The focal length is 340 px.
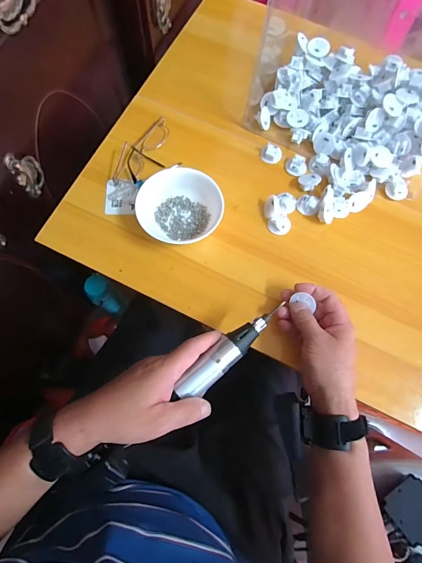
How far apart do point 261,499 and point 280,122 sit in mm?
551

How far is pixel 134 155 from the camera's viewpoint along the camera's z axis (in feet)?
1.698

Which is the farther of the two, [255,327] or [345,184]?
[345,184]

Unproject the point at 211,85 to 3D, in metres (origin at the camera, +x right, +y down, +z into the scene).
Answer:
(0.000, -0.335, 0.583)

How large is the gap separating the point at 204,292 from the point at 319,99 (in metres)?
0.355

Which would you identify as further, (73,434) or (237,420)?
(237,420)

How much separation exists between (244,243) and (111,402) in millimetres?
283

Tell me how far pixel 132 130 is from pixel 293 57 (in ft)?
0.905

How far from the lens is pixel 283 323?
0.435 metres

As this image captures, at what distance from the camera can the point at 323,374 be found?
0.371 metres

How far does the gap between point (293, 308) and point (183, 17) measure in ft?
1.862

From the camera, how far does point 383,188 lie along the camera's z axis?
1.695 feet

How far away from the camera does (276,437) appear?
0.487 metres

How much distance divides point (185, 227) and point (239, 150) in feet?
0.529

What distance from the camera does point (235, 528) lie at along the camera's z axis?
1.380ft

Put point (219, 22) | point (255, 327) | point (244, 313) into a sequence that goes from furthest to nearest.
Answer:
point (219, 22), point (244, 313), point (255, 327)

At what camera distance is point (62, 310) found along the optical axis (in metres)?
0.778

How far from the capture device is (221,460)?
469 millimetres

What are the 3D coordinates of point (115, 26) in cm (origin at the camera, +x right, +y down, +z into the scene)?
(-14.4, -38.6, 51.4)

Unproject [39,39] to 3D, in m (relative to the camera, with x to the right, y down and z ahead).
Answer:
(-0.228, -0.322, 0.452)

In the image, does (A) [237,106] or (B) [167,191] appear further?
(A) [237,106]

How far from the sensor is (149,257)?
481 mm

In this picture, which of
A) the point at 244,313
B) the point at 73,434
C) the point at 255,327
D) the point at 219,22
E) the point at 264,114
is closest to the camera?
the point at 73,434
